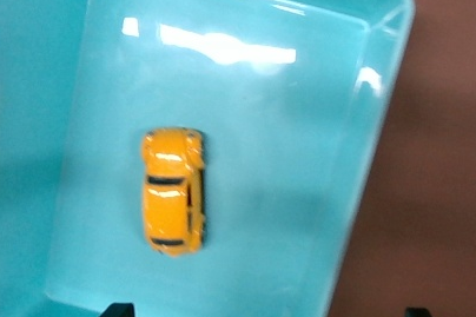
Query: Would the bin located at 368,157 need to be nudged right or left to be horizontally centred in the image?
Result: Left
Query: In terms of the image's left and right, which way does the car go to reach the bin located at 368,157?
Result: Right
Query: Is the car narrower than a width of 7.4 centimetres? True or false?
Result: True
